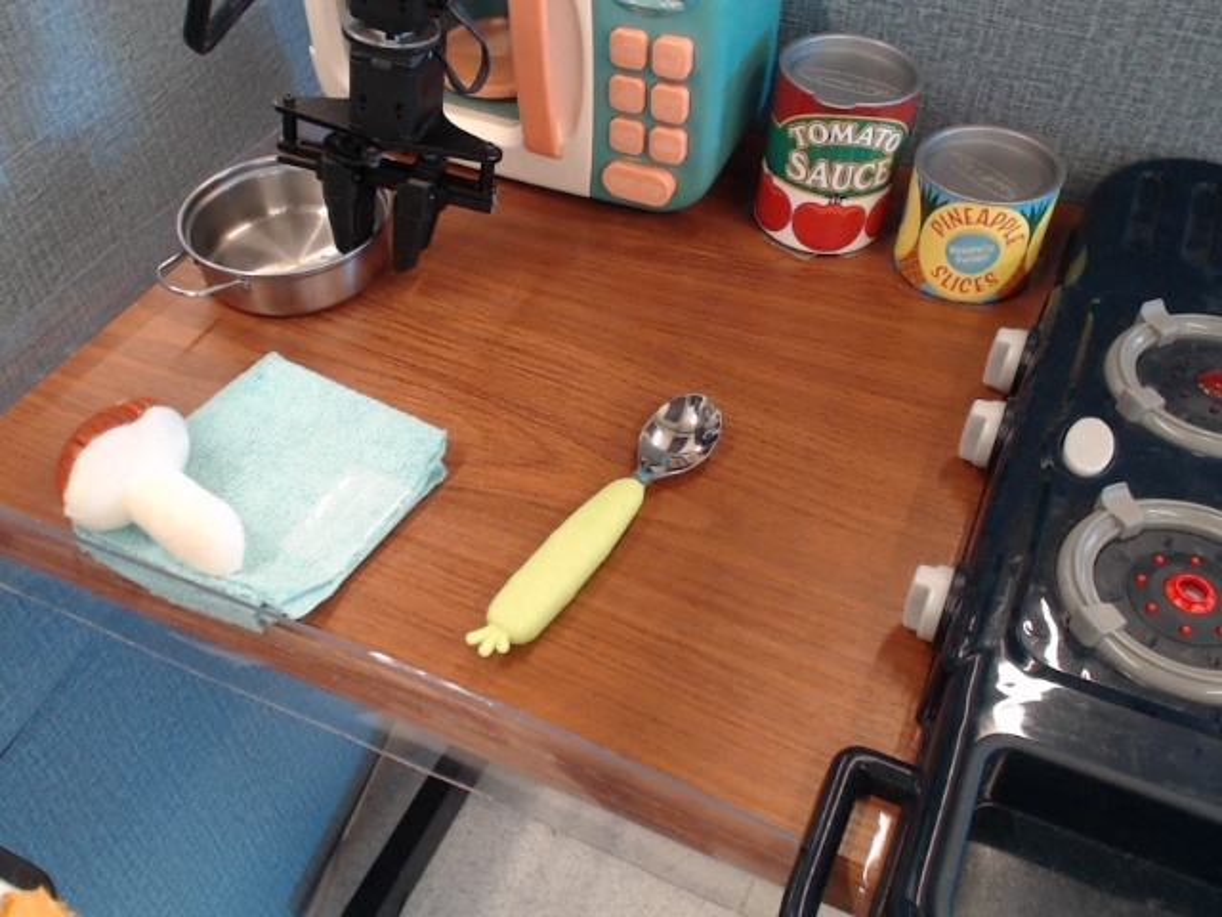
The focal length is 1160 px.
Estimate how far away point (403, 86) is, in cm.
48.6
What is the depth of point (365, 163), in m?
0.521
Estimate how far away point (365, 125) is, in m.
0.501
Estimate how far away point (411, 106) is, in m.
0.492
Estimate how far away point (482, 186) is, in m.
0.519
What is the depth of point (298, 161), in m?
0.528
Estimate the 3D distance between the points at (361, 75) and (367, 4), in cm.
3.0
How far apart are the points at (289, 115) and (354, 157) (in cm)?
3.2
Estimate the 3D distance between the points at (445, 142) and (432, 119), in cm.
2.1
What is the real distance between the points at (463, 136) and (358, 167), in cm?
5.0
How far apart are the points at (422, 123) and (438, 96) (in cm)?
2.1
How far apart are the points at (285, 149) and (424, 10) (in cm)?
9.7
